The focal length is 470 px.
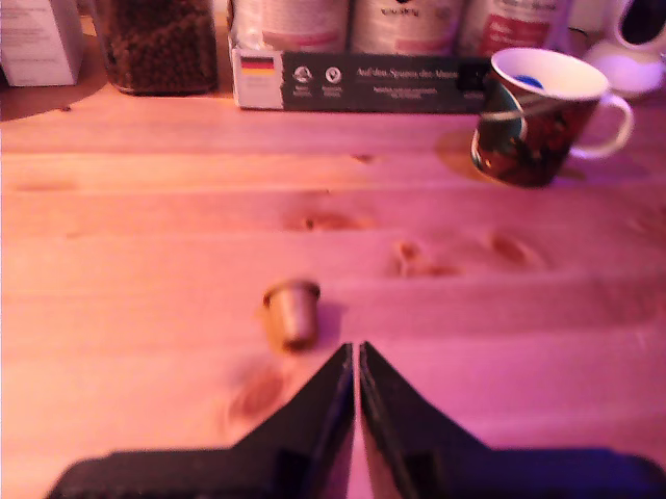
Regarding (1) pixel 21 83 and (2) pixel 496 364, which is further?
(1) pixel 21 83

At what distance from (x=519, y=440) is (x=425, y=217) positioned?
6.26 inches

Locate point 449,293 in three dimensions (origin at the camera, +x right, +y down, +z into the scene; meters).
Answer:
(0.069, 0.026, 0.279)

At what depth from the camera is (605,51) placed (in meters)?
0.490

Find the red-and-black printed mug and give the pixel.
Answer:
(531, 117)

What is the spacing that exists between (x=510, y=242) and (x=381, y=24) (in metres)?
0.208

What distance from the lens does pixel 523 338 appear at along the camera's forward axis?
0.260 m

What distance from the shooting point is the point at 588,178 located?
1.259 ft

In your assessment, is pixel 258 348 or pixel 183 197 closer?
pixel 258 348

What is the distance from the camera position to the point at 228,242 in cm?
29.6

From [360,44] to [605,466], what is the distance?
16.01 inches

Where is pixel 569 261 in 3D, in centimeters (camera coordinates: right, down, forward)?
(15.5, 0.8, 30.9)

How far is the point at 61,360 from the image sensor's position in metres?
0.228

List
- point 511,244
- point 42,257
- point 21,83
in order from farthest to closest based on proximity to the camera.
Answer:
1. point 21,83
2. point 511,244
3. point 42,257

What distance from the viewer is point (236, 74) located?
39.2 centimetres

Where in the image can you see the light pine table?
(157,228)

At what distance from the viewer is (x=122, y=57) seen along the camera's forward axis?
1.297 ft

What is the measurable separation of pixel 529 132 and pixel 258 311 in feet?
0.733

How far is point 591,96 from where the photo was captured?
310mm
